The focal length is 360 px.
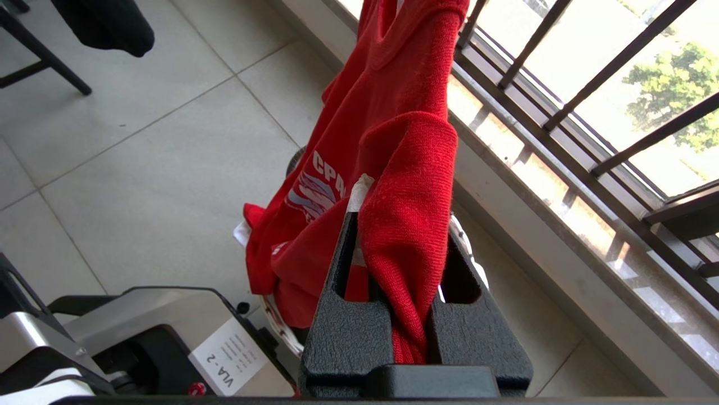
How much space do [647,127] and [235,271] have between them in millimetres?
886

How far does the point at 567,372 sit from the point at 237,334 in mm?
784

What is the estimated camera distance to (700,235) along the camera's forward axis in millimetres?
638

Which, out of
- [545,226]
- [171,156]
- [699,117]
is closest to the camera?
[699,117]

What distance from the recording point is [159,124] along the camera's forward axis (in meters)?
1.00

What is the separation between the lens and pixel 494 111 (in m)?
0.77

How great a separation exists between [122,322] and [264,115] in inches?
24.15

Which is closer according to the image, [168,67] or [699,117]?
[699,117]

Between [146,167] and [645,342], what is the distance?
4.066 feet

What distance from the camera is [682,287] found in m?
0.68

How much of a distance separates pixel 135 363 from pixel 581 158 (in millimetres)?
893

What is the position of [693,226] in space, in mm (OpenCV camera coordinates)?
(588, 39, 635)

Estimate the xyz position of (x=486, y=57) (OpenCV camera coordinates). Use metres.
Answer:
(0.263, -0.309, 0.757)

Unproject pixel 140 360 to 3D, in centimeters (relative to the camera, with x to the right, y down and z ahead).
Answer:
(-37.3, 26.2, 60.6)

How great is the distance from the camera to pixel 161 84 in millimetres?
1046

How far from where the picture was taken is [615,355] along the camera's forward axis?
855mm

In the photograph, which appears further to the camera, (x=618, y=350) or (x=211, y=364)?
(x=618, y=350)

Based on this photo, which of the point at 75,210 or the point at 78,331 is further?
the point at 75,210

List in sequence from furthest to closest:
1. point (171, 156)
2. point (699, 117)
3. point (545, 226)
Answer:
point (171, 156)
point (545, 226)
point (699, 117)

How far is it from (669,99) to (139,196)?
112.8 centimetres

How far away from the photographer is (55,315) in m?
0.64

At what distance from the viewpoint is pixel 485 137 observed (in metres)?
0.76

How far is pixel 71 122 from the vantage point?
99.3 cm
